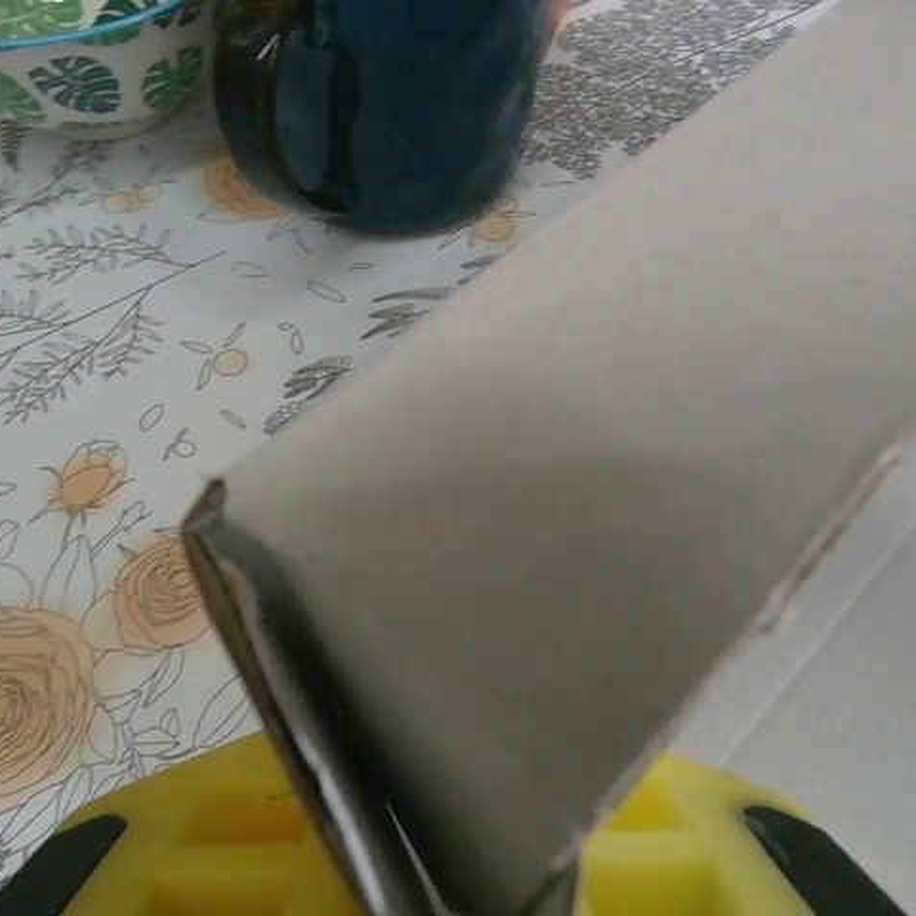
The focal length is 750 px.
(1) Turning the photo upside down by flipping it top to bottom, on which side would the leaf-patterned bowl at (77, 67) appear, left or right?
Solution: left
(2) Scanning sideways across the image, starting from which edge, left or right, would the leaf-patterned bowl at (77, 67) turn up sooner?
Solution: left
